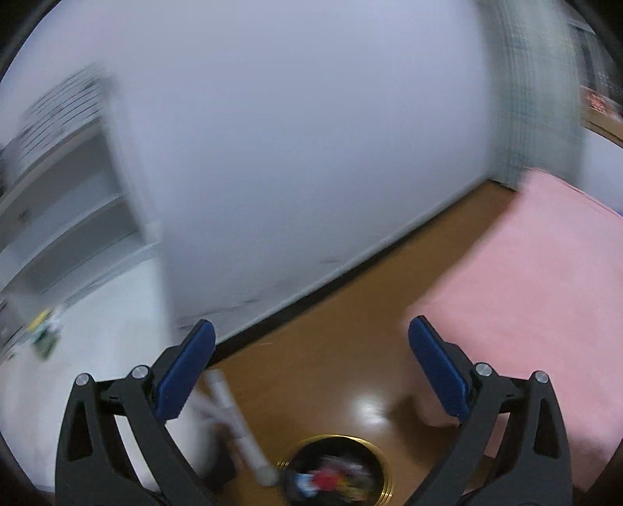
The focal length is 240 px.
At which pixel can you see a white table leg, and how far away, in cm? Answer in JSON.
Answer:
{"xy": [238, 420], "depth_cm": 65.0}

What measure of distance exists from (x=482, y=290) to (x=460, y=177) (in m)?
1.370

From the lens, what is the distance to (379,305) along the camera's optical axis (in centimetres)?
100.8

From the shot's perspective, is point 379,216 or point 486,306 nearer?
point 486,306

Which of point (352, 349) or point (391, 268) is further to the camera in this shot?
point (391, 268)

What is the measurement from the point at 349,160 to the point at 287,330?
28.35 inches

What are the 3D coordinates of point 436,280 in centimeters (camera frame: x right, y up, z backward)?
(62.4, -11.4, -106.4)

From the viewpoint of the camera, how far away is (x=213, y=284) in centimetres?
75.1

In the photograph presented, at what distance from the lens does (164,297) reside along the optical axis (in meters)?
0.288

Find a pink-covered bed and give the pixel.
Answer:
[545,292]

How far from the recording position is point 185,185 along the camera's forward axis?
0.553 m

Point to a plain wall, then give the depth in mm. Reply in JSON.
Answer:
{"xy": [292, 156], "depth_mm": 701}

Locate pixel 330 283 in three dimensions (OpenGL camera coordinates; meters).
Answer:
(0.092, -0.118, -1.098)

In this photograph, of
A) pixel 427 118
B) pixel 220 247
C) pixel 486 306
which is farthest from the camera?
pixel 427 118

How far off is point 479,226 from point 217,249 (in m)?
1.664

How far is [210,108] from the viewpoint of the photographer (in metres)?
0.487

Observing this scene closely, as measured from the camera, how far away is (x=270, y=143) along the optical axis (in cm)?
63.8

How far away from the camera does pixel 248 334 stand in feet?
3.067

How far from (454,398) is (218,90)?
27.34 inches

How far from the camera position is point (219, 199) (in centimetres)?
63.4
